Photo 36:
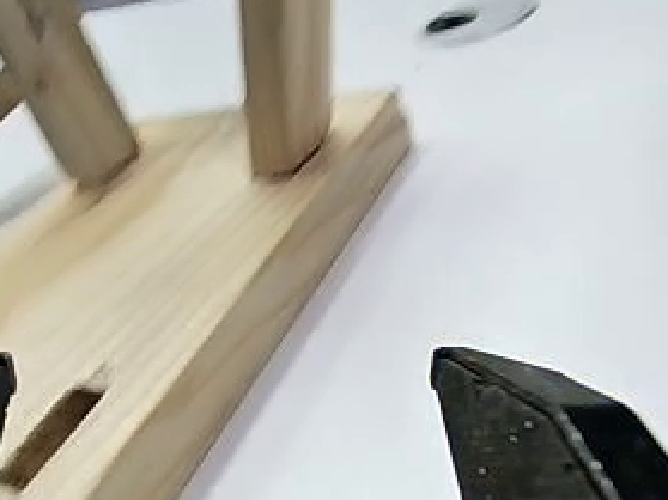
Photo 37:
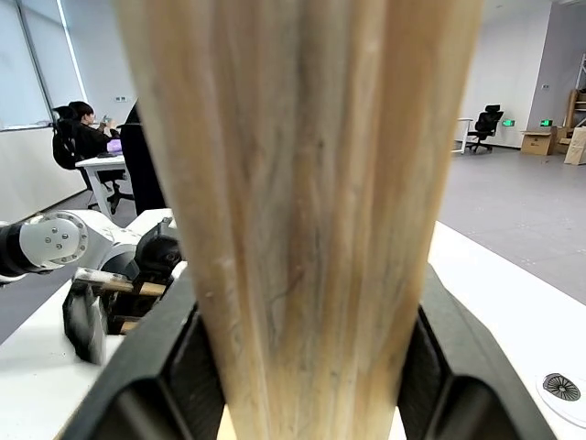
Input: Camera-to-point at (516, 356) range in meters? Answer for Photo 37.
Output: 0.278
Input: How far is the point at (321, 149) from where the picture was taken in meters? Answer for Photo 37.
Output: 0.046
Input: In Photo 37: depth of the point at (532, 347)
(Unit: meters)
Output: 0.286
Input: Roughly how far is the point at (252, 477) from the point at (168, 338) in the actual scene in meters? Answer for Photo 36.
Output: 0.043
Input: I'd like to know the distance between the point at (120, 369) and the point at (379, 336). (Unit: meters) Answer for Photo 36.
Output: 0.072
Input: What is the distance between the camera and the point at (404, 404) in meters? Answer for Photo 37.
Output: 0.066
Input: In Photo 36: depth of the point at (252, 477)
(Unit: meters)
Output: 0.175
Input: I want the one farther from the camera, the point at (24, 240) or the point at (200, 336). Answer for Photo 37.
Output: point at (24, 240)
